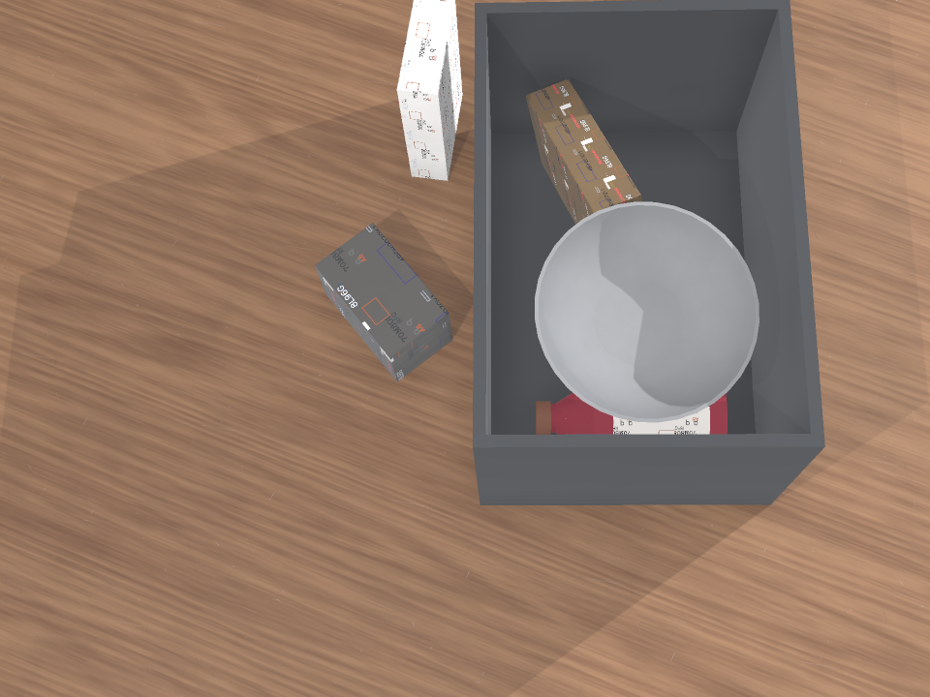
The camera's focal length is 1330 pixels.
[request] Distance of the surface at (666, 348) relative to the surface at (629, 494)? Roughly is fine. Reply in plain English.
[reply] My estimate is 0.14 meters.
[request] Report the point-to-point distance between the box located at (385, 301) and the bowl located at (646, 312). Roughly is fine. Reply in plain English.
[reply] ~0.24 meters
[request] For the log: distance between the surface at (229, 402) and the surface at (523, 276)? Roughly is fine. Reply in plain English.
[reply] Around 0.30 meters, point to point.
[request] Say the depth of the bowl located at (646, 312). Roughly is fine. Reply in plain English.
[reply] The bowl located at (646, 312) sits about 1.09 meters away.
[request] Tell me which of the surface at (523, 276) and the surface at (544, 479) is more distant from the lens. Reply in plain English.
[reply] the surface at (523, 276)
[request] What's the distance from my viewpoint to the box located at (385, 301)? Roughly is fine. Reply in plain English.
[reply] I'd say 1.18 meters.
